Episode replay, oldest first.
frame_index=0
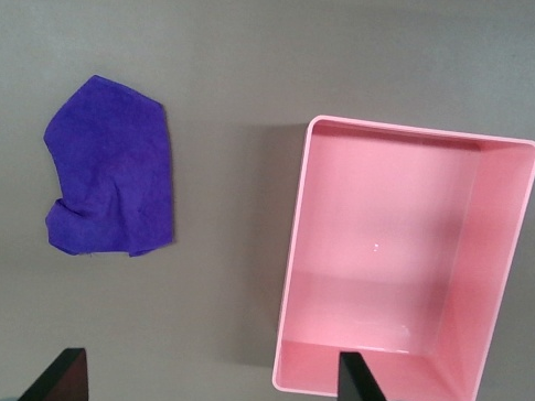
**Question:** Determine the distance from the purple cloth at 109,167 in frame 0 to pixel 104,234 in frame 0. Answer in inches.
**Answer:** ~3.4 in

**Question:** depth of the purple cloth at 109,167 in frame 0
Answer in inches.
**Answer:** ~20.8 in

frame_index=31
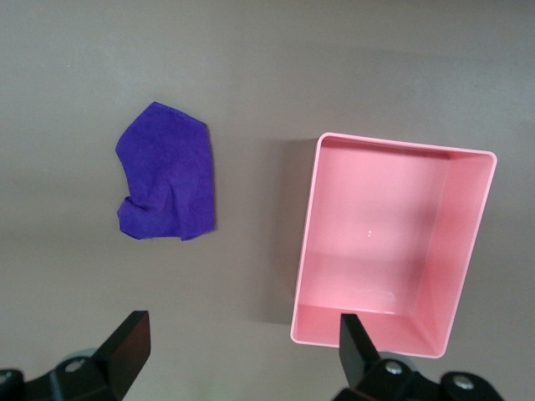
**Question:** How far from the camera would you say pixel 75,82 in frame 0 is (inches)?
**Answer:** ~20.5 in

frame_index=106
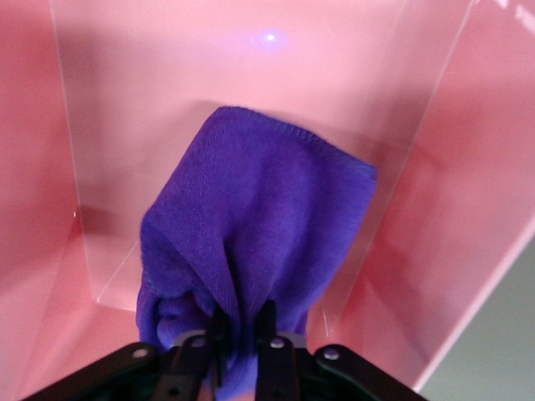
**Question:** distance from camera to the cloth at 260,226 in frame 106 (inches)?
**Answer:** ~5.8 in

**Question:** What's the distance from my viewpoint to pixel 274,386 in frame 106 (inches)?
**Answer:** ~3.5 in

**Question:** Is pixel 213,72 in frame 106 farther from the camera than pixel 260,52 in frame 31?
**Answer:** no

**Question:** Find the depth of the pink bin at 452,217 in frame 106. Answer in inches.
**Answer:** ~6.2 in

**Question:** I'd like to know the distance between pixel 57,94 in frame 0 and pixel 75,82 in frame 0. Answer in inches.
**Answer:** ~1.1 in

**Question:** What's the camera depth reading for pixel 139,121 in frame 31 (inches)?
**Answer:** ~20.7 in

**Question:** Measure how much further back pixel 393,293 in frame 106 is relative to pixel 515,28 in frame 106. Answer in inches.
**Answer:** ~2.7 in

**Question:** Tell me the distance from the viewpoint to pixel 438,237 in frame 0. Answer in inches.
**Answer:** ~22.5 in

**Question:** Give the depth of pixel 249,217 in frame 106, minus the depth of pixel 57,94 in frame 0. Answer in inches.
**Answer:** -14.6 in

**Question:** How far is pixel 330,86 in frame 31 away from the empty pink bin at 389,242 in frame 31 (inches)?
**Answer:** ~11.1 in

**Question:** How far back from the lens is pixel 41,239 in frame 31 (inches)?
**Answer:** ~23.0 in

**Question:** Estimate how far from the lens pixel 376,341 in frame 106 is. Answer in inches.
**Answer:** ~8.5 in

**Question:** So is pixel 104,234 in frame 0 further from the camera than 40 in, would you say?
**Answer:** no

